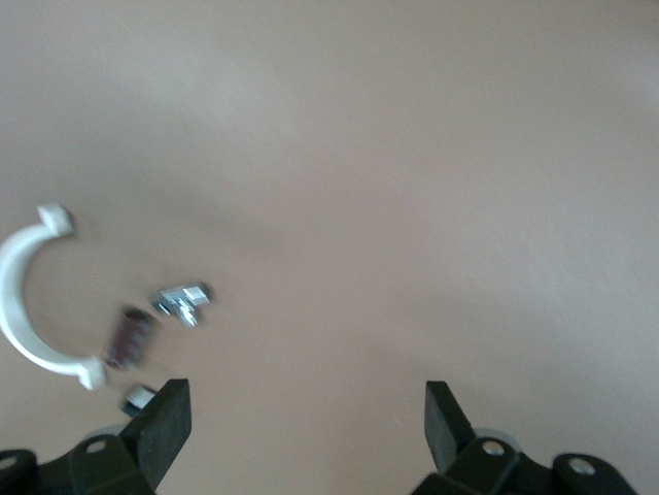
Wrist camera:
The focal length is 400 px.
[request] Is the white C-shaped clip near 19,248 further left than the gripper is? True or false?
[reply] true
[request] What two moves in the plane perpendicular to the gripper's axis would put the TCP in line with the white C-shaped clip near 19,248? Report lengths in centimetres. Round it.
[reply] 33 centimetres to the left, 4 centimetres up
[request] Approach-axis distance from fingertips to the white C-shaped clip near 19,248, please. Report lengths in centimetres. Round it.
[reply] 27 centimetres
